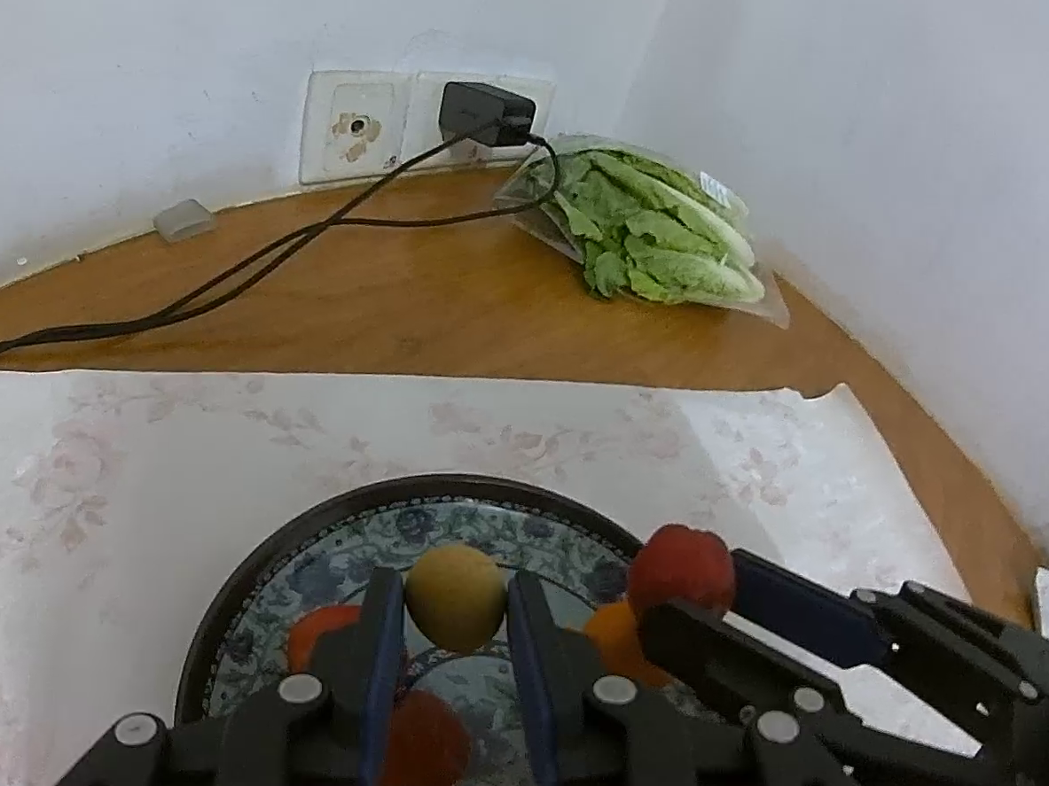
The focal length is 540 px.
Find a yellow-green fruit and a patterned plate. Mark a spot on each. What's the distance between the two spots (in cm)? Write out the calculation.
Yellow-green fruit: at (456, 595), depth ≈ 11.5 cm
Patterned plate: at (258, 621), depth ≈ 14.6 cm
Difference across the image ≈ 6.0 cm
Depth difference = 14.6 - 11.5 = 3.1 cm
Total distance = √(difference across the image² + depth difference²) = √(6.0² + 3.1²) = 6.8 cm
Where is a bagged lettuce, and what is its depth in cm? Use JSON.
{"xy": [649, 231], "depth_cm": 33.9}
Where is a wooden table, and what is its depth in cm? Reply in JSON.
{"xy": [382, 284], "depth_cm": 29.7}
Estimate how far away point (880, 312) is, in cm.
41.9
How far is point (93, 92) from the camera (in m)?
0.203
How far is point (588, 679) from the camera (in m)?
0.082
